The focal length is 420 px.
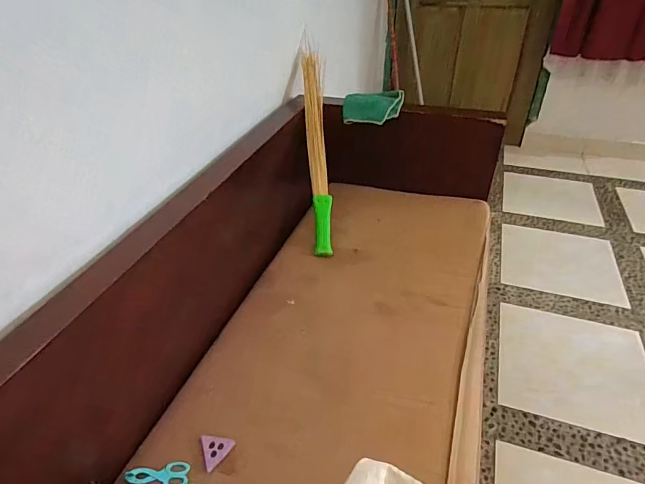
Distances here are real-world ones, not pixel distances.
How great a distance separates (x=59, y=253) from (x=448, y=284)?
0.755m

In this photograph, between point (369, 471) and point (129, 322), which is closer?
point (369, 471)

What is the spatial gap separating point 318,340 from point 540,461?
0.597 m

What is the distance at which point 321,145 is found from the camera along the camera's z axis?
1.146 metres

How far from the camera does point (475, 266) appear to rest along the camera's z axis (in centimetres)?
100.6

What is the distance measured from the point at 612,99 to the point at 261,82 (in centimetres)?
201.6

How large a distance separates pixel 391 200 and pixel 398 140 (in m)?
0.175

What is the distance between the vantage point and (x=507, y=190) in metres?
2.062

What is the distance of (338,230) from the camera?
3.677 ft

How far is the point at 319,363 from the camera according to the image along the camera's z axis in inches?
30.17

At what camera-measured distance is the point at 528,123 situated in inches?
95.14

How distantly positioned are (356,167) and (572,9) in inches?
64.17

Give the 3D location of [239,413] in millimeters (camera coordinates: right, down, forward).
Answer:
(-134, 277, 685)

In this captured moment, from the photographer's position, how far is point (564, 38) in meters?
2.137

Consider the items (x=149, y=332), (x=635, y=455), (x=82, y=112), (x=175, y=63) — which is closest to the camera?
(x=82, y=112)

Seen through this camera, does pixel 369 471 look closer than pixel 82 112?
Yes

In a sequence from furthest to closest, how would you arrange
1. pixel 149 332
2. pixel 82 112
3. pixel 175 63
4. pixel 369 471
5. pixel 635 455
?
pixel 635 455, pixel 175 63, pixel 149 332, pixel 82 112, pixel 369 471

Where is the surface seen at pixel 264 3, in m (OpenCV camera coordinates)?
(-0.147, -0.604, 1.070)

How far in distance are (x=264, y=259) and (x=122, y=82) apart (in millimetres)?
474

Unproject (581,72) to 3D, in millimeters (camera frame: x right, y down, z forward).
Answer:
(1333, -870, 2177)

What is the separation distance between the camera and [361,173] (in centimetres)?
128.3

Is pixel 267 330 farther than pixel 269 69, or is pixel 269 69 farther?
pixel 269 69

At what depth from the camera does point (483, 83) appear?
2.398 m
